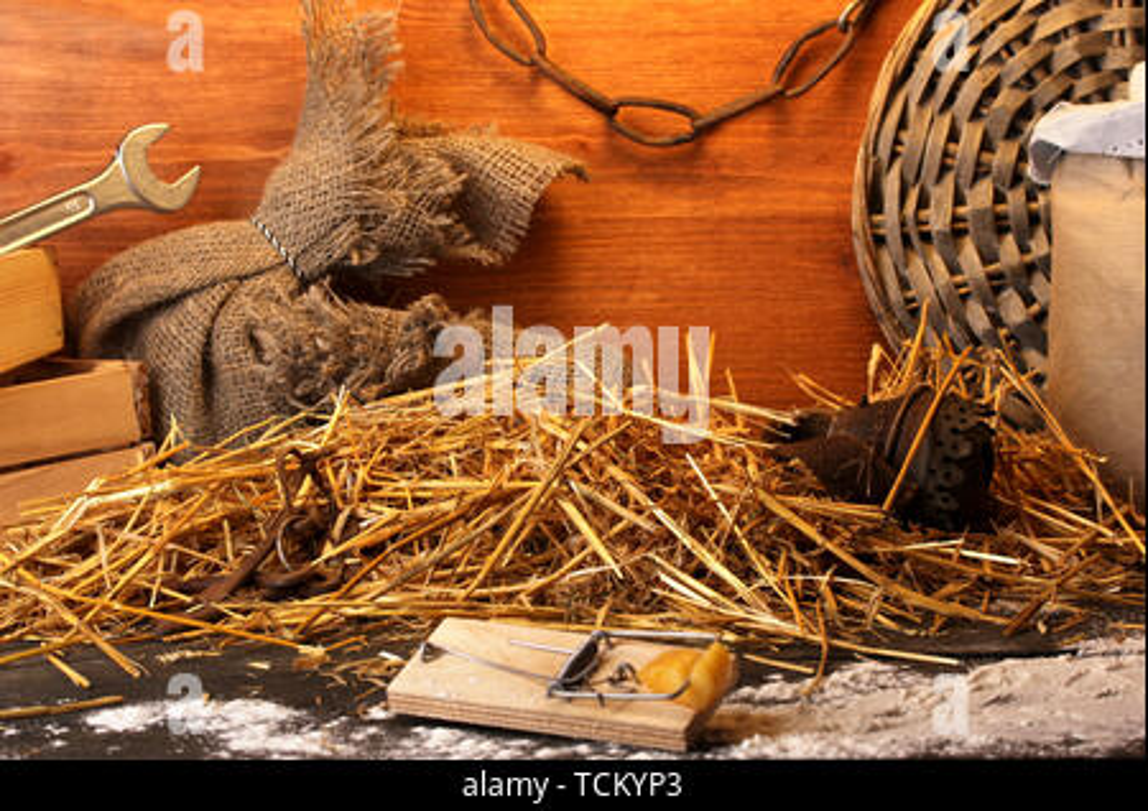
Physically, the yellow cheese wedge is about 0.027 metres in length.
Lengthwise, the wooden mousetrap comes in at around 0.094 metres.
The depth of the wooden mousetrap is 0.528 metres.
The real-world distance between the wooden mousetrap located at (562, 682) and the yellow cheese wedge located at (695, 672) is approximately 0.039 metres.
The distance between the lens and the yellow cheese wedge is 0.516 metres.
